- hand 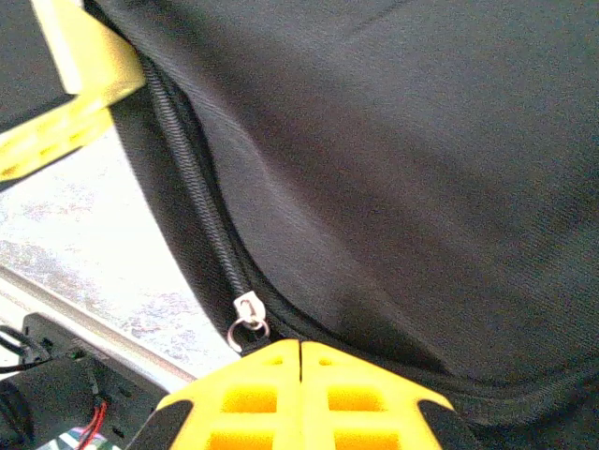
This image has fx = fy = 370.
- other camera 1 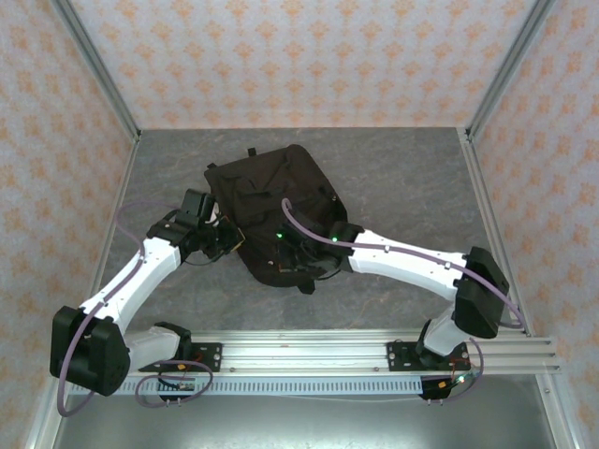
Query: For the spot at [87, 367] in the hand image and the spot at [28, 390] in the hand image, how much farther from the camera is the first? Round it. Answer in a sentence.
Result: The spot at [87, 367] in the hand image is 5 centimetres farther back.
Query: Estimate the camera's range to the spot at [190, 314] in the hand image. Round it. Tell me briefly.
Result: Depth: 29 centimetres.
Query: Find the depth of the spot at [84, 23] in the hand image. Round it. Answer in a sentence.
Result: I'd estimate 12 centimetres.
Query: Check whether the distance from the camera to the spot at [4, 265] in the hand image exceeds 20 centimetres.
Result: yep
